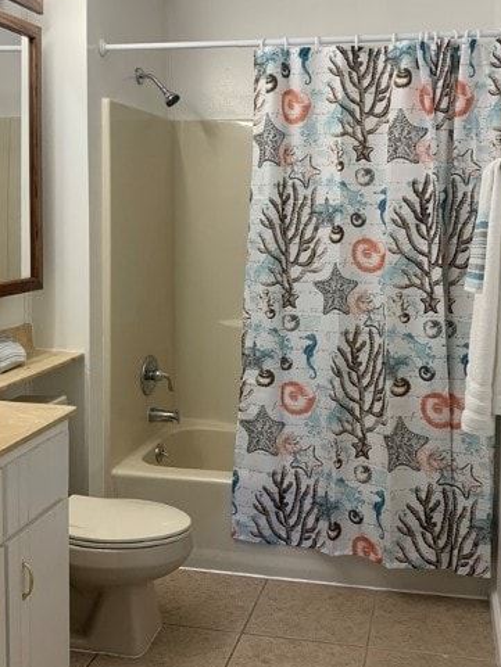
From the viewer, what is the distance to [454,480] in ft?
10.2

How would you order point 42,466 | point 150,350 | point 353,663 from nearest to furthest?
point 42,466 → point 353,663 → point 150,350

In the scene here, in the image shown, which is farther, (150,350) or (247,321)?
(150,350)

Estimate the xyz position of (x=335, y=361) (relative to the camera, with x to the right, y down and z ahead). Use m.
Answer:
(0.31, 0.10, 3.15)

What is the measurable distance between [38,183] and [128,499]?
122 cm

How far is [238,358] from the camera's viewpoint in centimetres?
414

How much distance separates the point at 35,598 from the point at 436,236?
174cm

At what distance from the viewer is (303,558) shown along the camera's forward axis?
3378mm

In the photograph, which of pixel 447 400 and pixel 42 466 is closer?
pixel 42 466

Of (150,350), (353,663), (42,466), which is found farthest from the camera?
(150,350)

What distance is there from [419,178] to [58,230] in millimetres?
1372

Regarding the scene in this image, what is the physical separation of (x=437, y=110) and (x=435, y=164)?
0.63 ft

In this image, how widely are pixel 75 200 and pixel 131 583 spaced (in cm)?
142

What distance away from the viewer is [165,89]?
3.69 meters

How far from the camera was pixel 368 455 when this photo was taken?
3174 mm

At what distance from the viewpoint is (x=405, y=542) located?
10.4ft

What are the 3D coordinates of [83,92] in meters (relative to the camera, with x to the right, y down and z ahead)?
(-0.63, -0.91, 3.18)

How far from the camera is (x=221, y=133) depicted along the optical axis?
4.03 meters

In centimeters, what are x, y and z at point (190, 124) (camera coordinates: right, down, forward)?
(-29, -101, 407)

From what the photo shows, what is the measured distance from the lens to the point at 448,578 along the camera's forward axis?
10.7ft

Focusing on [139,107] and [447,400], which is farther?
[139,107]

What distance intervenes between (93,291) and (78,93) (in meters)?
0.76

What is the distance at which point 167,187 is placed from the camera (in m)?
4.03
